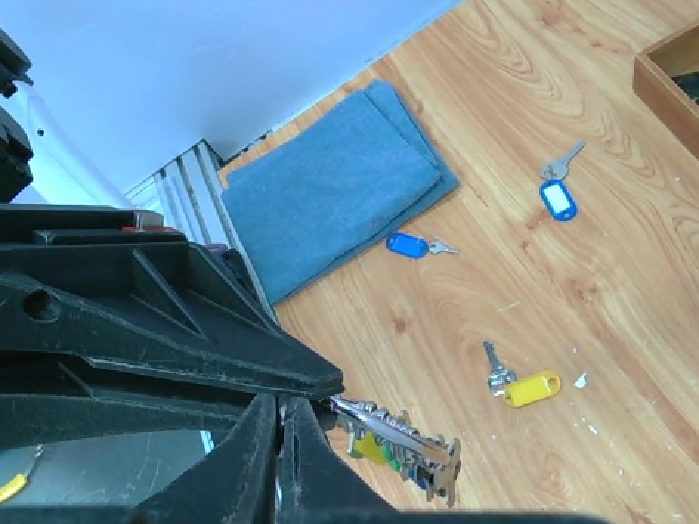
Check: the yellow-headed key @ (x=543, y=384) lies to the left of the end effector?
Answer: No.
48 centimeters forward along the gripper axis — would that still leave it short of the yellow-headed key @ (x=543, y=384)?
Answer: No.
